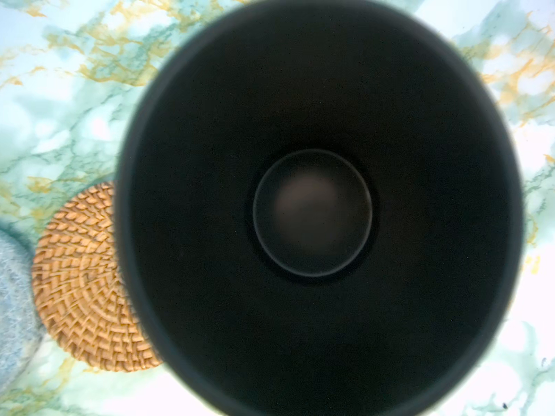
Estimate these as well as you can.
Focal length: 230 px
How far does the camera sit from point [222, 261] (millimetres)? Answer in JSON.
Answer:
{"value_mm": 95}
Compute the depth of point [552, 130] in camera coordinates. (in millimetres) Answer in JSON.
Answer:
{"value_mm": 136}
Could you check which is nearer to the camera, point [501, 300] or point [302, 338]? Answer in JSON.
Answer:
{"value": "point [501, 300]"}
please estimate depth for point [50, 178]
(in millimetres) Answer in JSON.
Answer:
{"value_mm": 162}
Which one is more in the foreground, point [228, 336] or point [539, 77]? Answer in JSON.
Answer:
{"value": "point [228, 336]"}
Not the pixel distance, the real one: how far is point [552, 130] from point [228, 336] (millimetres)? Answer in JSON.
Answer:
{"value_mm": 233}
